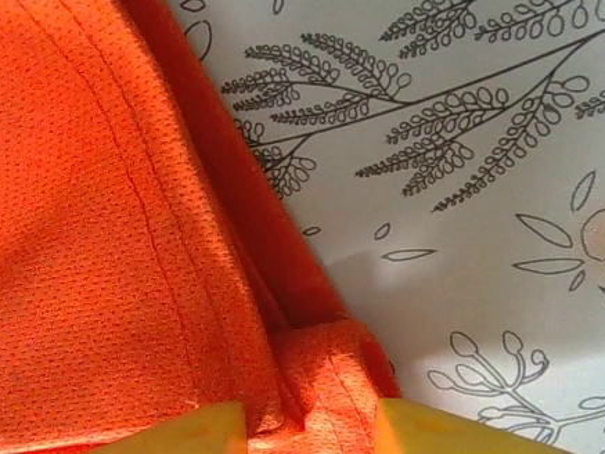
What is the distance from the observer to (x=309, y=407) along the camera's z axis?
101 millimetres

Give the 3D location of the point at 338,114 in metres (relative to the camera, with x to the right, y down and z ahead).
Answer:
(0.006, -0.018, 0.088)

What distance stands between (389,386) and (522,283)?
0.102ft

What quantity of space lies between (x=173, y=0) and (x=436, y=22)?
0.041 metres

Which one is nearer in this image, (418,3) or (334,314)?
(418,3)

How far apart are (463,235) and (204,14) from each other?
0.184 ft

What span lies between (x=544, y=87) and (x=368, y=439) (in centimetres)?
6.8

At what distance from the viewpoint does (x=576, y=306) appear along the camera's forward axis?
0.305 ft

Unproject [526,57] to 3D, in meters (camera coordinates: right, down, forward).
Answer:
(0.033, -0.025, 0.078)

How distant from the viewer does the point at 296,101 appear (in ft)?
0.290

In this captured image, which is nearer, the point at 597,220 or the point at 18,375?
the point at 597,220

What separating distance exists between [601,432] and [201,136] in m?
0.093

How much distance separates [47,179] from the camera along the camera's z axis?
9.9cm

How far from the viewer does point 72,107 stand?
0.306 feet

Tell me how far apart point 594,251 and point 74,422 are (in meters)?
0.102

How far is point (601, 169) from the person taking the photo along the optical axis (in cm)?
8.3

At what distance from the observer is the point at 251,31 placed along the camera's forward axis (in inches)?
3.36

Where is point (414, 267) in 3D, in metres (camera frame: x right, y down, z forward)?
(0.020, 0.007, 0.096)

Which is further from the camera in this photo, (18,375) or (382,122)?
(18,375)

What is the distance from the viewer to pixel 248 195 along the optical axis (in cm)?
9.5

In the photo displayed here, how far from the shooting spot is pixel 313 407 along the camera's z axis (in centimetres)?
10.1
